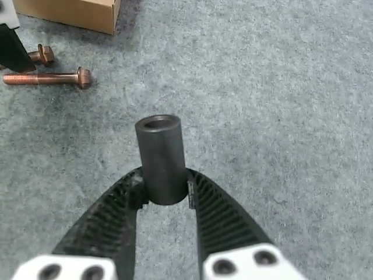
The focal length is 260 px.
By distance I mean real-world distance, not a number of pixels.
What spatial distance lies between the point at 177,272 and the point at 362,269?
195 millimetres

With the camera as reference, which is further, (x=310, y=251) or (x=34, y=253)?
(x=310, y=251)

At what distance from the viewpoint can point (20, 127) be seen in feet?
0.756

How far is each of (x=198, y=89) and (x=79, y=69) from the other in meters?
0.117

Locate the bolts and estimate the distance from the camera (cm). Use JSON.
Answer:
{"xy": [49, 77], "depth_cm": 23.8}

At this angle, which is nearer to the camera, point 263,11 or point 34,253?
point 34,253

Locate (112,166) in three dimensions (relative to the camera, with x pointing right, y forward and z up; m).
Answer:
(-0.064, 0.239, -0.028)

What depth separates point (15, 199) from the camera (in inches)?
8.49

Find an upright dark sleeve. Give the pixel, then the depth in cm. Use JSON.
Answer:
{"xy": [160, 154], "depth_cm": 11.5}

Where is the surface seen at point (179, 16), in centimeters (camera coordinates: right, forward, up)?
(-0.5, 29.6, 13.2)

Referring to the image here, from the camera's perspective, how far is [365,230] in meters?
0.284

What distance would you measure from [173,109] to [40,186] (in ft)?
0.447

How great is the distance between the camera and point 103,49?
26.7cm

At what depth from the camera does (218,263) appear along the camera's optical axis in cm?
7.4

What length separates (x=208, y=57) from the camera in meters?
0.292

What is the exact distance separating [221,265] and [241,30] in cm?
28.9

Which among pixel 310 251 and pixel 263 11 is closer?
pixel 310 251

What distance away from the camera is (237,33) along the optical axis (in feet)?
1.008

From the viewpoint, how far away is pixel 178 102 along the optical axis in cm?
27.0
